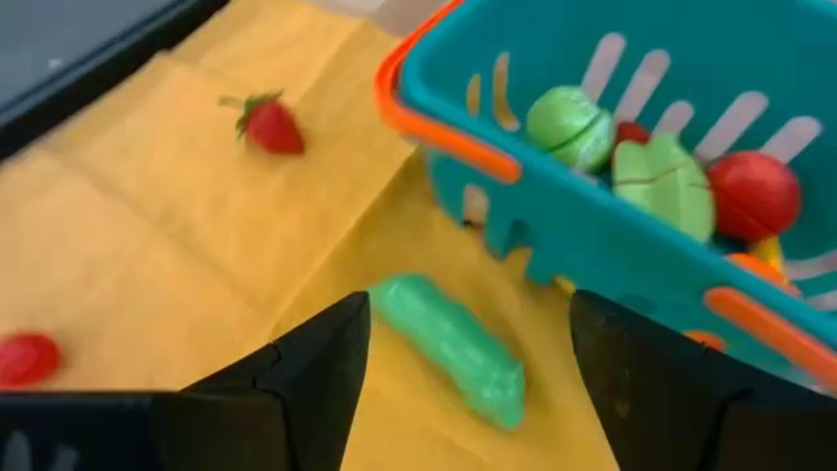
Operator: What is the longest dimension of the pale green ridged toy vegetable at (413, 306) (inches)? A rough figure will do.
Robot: 3 inches
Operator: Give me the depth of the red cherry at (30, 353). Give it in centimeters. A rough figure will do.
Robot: 19 centimeters
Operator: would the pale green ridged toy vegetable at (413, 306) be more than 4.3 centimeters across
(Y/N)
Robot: N
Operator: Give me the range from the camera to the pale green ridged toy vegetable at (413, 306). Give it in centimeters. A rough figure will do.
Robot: 20 centimeters
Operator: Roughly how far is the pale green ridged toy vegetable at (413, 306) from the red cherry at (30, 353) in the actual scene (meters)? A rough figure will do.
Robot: 0.18 meters
